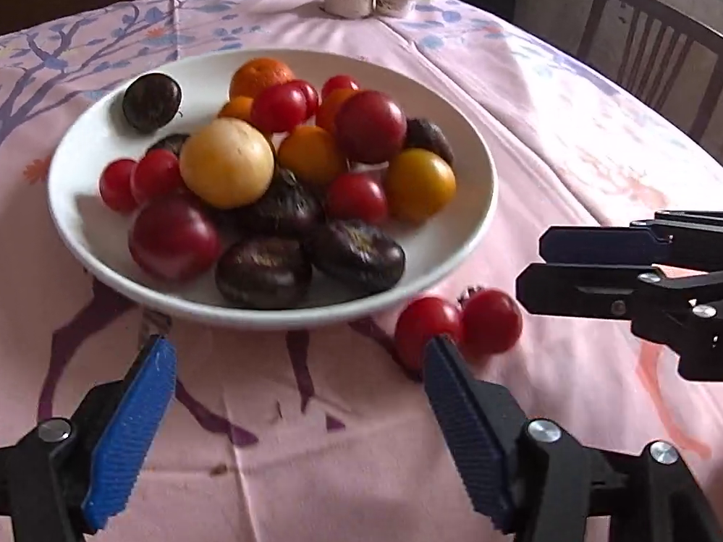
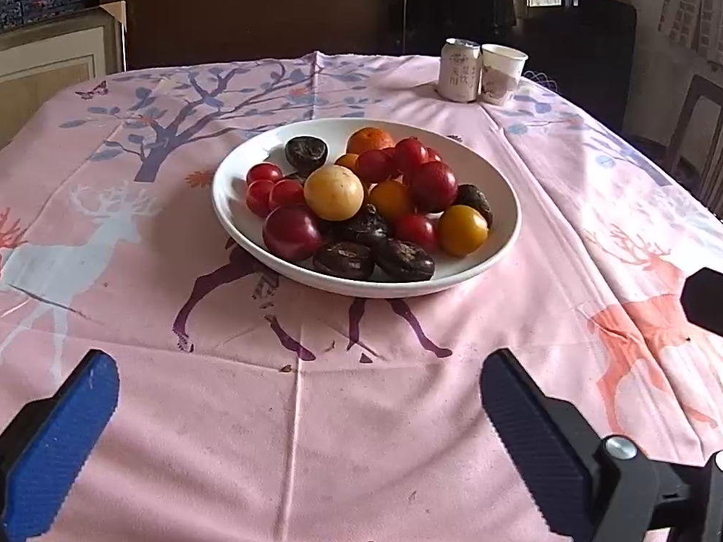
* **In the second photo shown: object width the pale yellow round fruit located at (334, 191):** 3.9 cm
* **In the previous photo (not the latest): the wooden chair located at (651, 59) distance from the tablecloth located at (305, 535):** 104.4 cm
